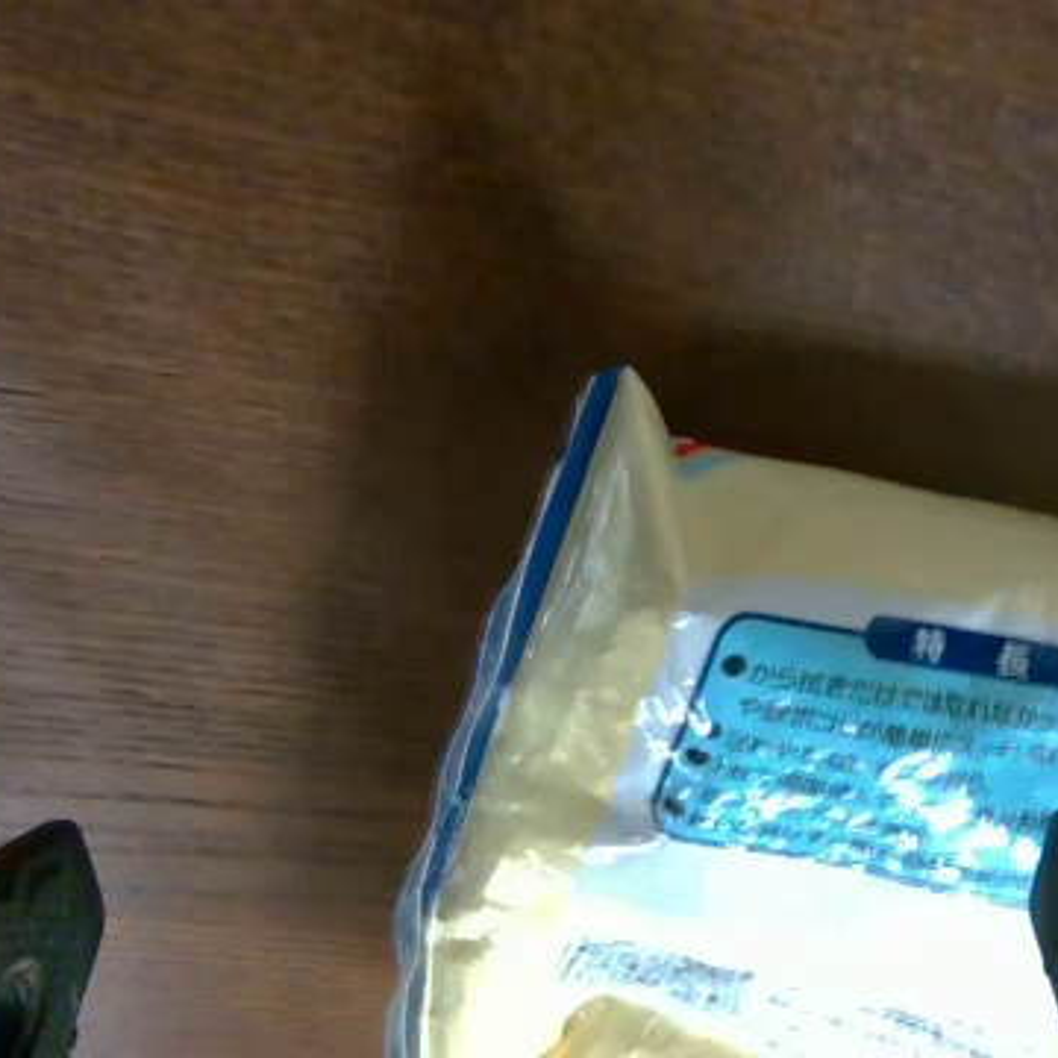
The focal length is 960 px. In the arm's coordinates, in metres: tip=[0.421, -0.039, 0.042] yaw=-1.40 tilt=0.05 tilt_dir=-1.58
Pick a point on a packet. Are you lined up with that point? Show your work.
Packet: pixel (827, 665)
Going straight down, the gripper lands at: (558, 741)
Offset right in the picture ≈ 0.030 m
Offset up in the picture ≈ 0.012 m
Picture right, in the arm's axes = (cos(yaw), sin(yaw)) = (cos(-1.40), sin(-1.40)) = (0.170, -0.985)
Picture up, in the arm's axes = (-sin(yaw), cos(yaw)) = (0.985, 0.170)
Move = offset right · picture right + offset up · picture up = 0.030 · (0.170, -0.985) + 0.012 · (0.985, 0.170) = (0.017, -0.028) m
New position = tip + move = (0.421, -0.039) + (0.017, -0.028) = (0.438, -0.067) m
Length of the move = √(0.017² + (-0.028)²) = 0.033 m
Lined up (within 0.02 m)? 0.033 ≥ 0.02, so no
